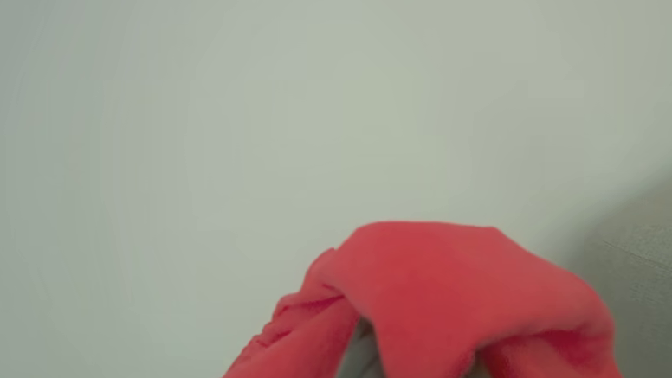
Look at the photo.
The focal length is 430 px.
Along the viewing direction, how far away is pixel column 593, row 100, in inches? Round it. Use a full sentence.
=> In camera coordinates, pixel column 593, row 100 has a depth of 22in.
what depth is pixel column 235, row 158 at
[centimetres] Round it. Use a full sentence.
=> The z-distance from the camera to pixel column 235, row 158 is 40cm.
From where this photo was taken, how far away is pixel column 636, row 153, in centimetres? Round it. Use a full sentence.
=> Seen from the camera, pixel column 636, row 153 lies at a depth of 63cm.
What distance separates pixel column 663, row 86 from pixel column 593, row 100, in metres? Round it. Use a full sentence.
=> Taking depth into account, pixel column 663, row 86 and pixel column 593, row 100 are 0.17m apart.
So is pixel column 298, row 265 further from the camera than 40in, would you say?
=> no
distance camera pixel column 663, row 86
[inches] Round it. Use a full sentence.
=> Pixel column 663, row 86 lies at roughly 24in from the camera.
